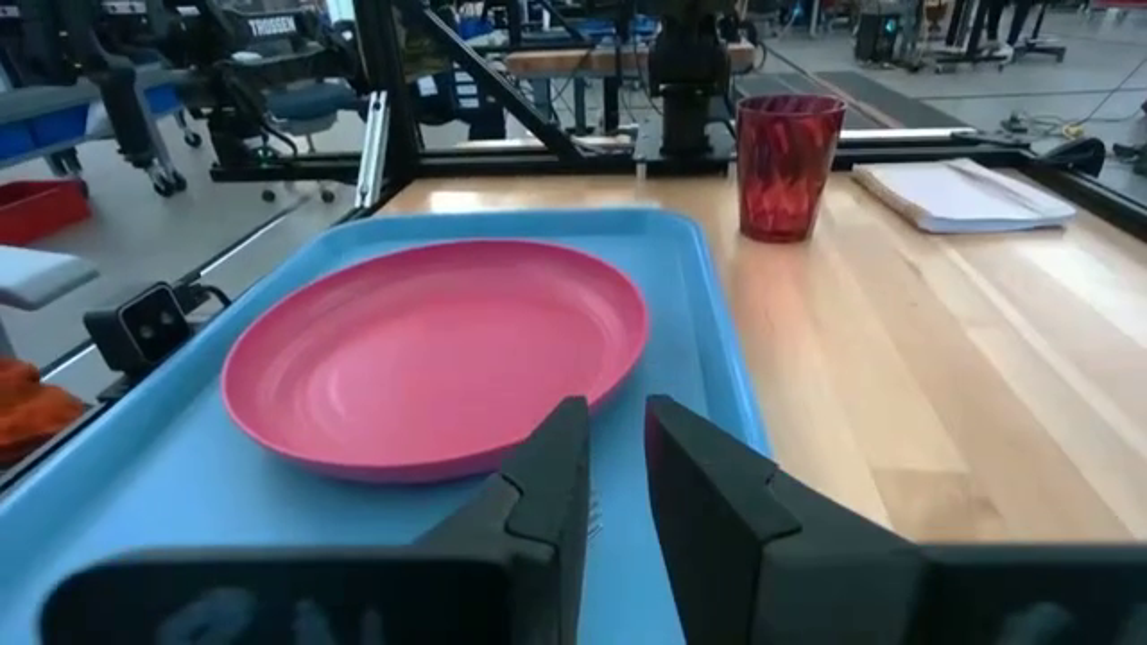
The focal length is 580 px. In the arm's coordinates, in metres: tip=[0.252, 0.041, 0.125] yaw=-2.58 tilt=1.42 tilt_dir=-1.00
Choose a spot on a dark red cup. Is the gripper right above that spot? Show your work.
Dark red cup: at (791, 124)
Going straight down, the gripper lands: below the image
Offset right in the image ≈ 0.159 m
Offset up in the image ≈ 0.394 m
Image right, in the arm's axes = (cos(yaw), sin(yaw)) = (cos(-2.58), sin(-2.58)) = (-0.846, -0.533)
Image up, in the arm's axes = (-sin(yaw), cos(yaw)) = (0.533, -0.846)
Move = offset right × image right + offset up × image up = 0.159 × (-0.846, -0.533) + 0.394 × (0.533, -0.846) = (0.075, -0.418) m
New position = tip + move = (0.252, 0.041) + (0.075, -0.418) = (0.327, -0.377) m
Length of the move = √(0.075² + (-0.418)²) = 0.425 m
Lined up (within 0.02 m)? 0.425 ≥ 0.02, so no
